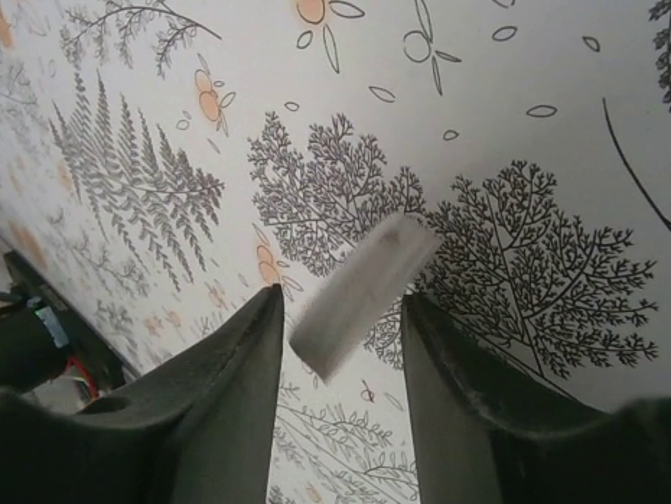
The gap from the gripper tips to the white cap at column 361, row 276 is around 19 mm.
